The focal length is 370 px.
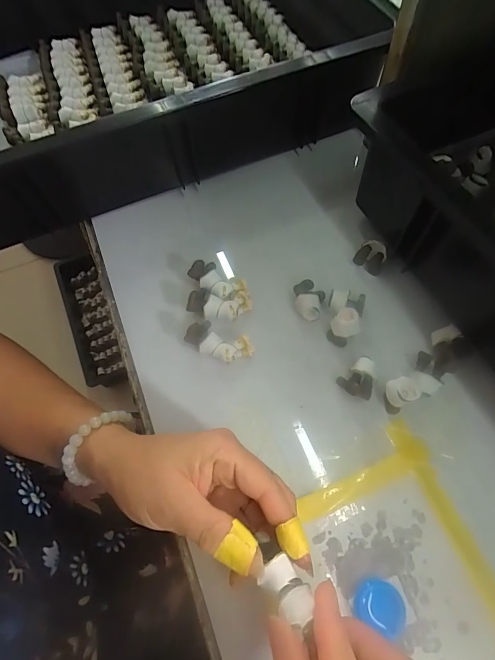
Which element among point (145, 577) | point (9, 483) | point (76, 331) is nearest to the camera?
point (9, 483)

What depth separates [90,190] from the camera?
346mm

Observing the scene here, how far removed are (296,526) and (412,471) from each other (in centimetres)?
11.0

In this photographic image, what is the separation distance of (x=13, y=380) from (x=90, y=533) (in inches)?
5.43

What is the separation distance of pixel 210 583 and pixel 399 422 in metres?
0.17

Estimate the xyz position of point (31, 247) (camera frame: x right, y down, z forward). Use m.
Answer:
(-0.811, -0.310, 1.385)

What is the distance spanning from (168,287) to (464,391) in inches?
9.84

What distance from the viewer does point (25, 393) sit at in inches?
10.60

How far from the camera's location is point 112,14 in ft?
1.60

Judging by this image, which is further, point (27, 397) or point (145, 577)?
point (145, 577)

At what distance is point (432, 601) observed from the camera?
222mm

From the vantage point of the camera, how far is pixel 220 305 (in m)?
0.29

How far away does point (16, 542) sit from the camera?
0.22m

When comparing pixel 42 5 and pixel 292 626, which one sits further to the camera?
pixel 42 5

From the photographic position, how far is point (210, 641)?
226 mm

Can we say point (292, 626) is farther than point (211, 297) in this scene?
No

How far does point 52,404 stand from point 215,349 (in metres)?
0.12

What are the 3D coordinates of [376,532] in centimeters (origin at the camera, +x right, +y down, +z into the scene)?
(8.3, 13.1, 23.8)

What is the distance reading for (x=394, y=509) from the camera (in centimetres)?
24.3

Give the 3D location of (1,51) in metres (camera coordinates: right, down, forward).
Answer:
(-0.339, -0.383, 0.508)

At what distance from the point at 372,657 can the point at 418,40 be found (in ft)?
1.25

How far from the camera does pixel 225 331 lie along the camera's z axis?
0.29 meters

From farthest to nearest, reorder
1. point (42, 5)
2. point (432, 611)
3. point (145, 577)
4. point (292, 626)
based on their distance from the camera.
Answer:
point (42, 5)
point (145, 577)
point (432, 611)
point (292, 626)
